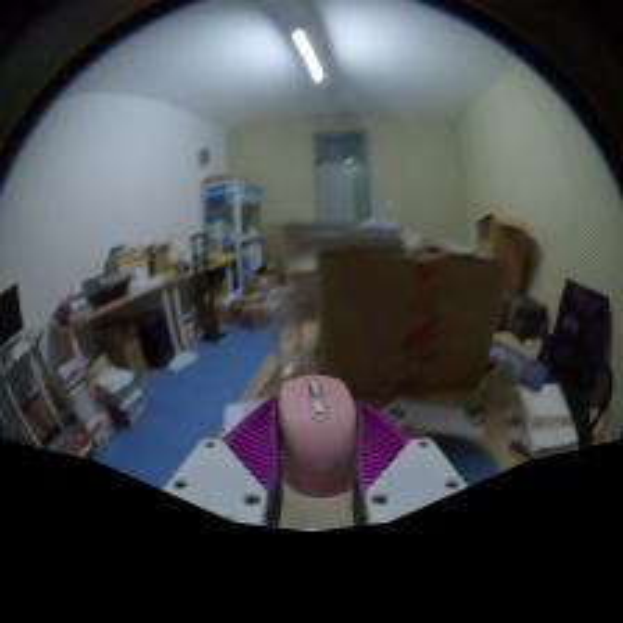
1. Is the point at 209,268 less than 70 inches from the camera?
No
2. Is the point at 176,198 less than 200 inches from the camera?
Yes
3. Is the point at 399,474 less than 6 inches from the camera?
Yes
4. Is the point at 307,479 less than 6 inches from the camera?
Yes
5. Is the point at 376,237 less than 32 inches from the camera?
Yes
